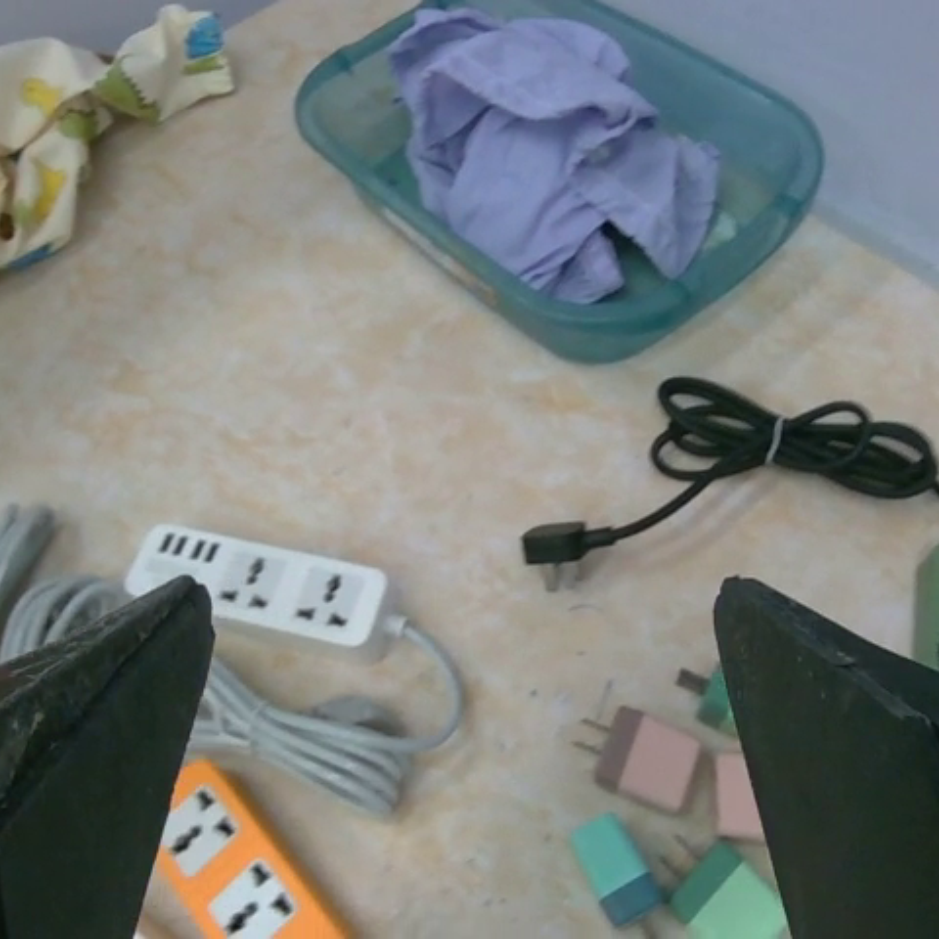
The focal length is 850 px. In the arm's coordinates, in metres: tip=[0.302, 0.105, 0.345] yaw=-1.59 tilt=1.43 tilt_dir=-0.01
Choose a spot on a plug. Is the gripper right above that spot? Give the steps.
Plug: pixel (646, 754)
Going straight down, the gripper lands at: (537, 860)
Error right in the image ≈ 0.058 m
Error up in the image ≈ 0.045 m
Image right, in the arm's axes = (cos(yaw), sin(yaw)) = (cos(-1.59), sin(-1.59)) = (-0.019, -1.000)
Image up, in the arm's axes = (-sin(yaw), cos(yaw)) = (1.000, -0.019)
Move = error right × image right + error up × image up = 0.058 × (-0.019, -1.000) + 0.045 × (1.000, -0.019) = (0.044, -0.059) m
New position = tip + move = (0.302, 0.105) + (0.044, -0.059) = (0.346, 0.046) m
Length of the move = √(0.044² + (-0.059)²) = 0.074 m
Lined up (within 0.02 m)? 0.074 ≥ 0.02, so no
